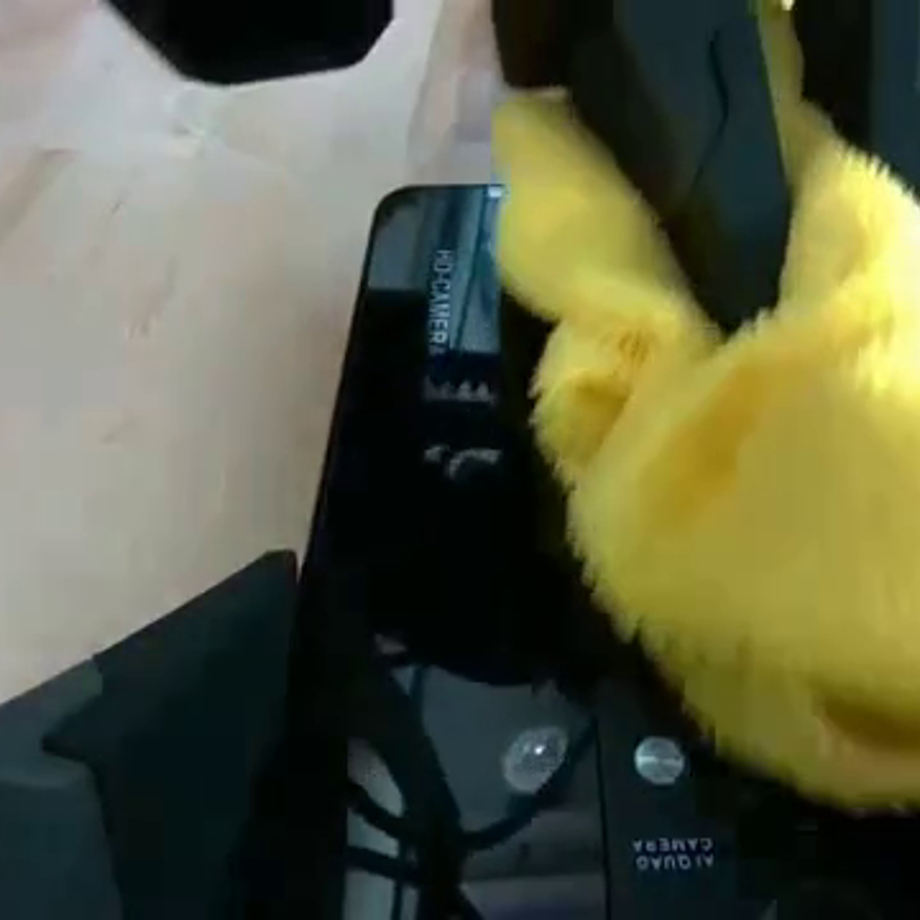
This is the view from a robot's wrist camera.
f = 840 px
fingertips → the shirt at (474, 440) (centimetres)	not in view
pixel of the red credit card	not in view
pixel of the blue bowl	not in frame
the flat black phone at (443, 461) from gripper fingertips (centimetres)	3.1
